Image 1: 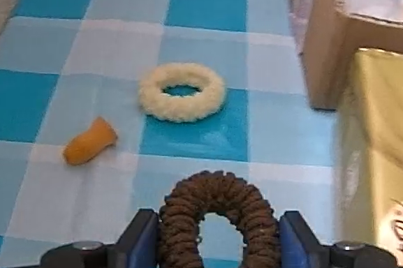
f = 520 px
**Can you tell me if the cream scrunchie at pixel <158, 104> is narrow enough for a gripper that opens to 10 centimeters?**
yes

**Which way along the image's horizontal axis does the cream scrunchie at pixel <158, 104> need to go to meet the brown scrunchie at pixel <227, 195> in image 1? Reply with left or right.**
right

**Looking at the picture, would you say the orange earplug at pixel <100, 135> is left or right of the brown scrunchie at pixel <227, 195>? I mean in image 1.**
left

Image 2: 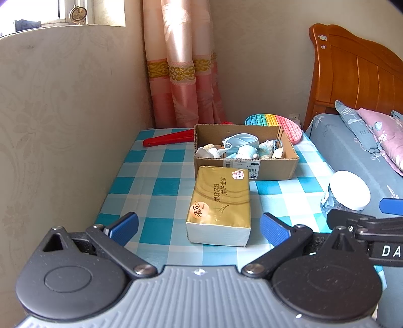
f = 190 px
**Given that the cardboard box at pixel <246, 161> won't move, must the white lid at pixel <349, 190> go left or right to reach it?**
left

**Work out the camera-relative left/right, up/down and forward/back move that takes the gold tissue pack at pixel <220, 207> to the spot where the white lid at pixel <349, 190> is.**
right 25.0 centimeters, up 1.7 centimeters and back 1.0 centimeters

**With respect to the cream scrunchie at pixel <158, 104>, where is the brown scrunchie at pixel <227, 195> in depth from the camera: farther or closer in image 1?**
closer

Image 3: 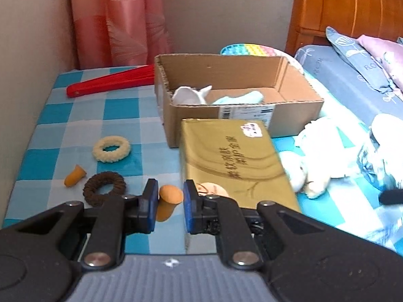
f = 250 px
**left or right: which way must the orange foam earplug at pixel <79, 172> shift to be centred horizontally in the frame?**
right

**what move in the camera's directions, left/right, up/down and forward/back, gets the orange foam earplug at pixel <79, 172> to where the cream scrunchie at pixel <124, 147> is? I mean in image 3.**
right 4.7 centimeters, up 2.6 centimeters and forward 3.6 centimeters

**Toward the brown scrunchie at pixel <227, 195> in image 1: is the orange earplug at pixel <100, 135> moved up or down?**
down

